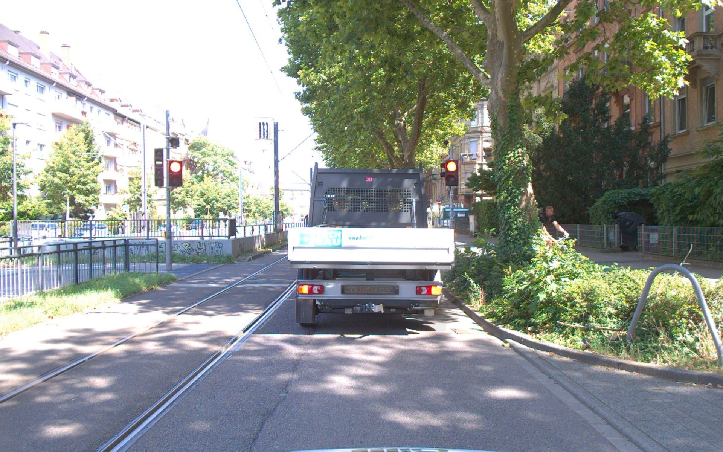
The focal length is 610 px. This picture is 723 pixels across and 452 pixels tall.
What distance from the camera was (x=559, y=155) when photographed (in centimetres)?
2709

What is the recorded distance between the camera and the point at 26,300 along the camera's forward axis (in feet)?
33.1

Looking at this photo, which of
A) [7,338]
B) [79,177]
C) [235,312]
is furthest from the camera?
[79,177]

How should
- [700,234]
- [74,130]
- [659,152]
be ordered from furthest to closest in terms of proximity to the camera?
[74,130] → [659,152] → [700,234]

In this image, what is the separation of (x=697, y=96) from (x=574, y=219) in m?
7.36

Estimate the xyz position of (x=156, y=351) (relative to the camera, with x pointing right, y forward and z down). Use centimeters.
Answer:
(-244, 705, 143)

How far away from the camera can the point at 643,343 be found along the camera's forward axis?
21.4 ft

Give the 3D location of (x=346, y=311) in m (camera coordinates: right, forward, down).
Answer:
(-0.31, 8.83, 1.24)

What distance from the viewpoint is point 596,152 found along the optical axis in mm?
27303

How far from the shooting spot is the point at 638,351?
20.4 ft

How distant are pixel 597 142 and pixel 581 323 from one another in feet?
71.6

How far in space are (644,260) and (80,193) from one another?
42.5 metres

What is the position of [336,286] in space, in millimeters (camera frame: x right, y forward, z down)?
(-409, 8066, 814)

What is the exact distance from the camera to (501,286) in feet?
33.7

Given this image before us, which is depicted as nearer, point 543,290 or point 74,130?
point 543,290

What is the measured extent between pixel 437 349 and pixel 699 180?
1231 cm

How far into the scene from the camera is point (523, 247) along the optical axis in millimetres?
11194

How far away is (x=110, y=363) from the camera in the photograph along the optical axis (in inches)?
257

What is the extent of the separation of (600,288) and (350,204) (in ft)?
14.0

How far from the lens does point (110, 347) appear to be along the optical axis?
7408 mm

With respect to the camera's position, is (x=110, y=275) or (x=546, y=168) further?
(x=546, y=168)

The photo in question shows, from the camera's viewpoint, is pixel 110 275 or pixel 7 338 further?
pixel 110 275

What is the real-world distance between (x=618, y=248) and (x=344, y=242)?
1827 cm
